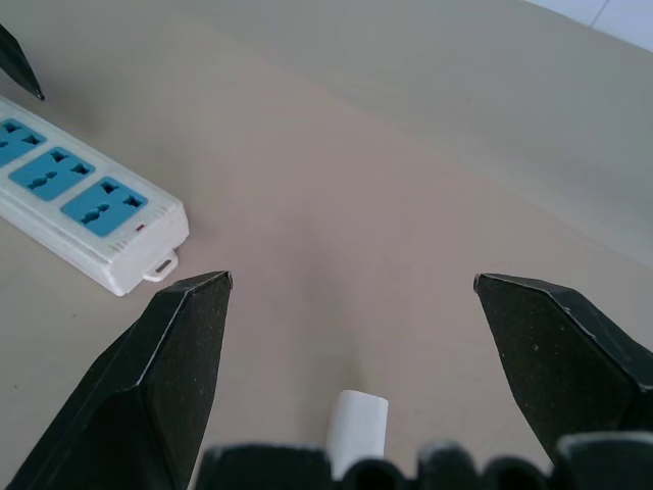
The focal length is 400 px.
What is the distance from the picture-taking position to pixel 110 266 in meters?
0.21

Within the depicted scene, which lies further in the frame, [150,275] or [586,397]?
[150,275]

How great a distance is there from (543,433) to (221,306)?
0.07 meters

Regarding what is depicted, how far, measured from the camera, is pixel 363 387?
0.676 feet

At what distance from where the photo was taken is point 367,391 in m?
0.20

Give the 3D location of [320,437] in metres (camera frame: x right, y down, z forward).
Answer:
(0.000, 0.092, 0.192)

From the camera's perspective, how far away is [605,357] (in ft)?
0.20

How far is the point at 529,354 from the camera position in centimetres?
7.9

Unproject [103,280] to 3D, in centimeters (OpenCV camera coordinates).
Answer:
(-11.8, 1.9, 21.7)

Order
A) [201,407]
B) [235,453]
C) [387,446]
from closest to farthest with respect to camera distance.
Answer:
[235,453], [201,407], [387,446]

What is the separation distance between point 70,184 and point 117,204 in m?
0.03

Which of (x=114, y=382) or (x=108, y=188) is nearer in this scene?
(x=114, y=382)

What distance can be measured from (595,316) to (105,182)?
243mm

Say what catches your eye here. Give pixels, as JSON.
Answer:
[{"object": "charger", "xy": [357, 430]}]

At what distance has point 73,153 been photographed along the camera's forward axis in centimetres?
24.3

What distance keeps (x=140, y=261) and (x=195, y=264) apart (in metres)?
0.03

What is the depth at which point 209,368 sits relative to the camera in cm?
8.6

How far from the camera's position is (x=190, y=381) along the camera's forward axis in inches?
2.85
